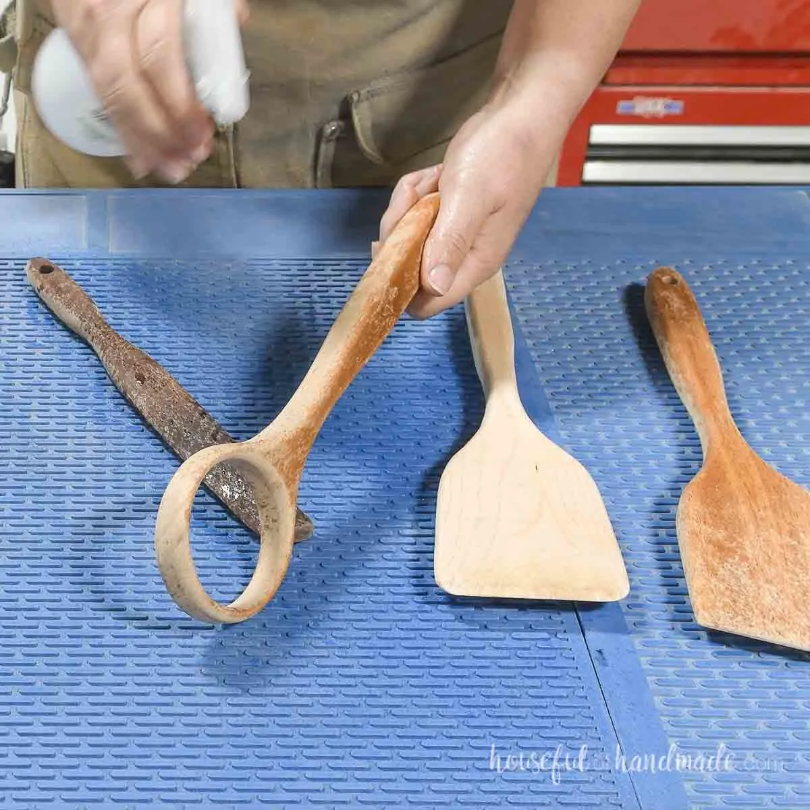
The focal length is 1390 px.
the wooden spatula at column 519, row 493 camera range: 859mm
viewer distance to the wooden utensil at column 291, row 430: 781mm
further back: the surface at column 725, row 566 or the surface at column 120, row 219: the surface at column 120, row 219
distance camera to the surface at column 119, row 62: 773mm
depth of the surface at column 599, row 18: 961mm
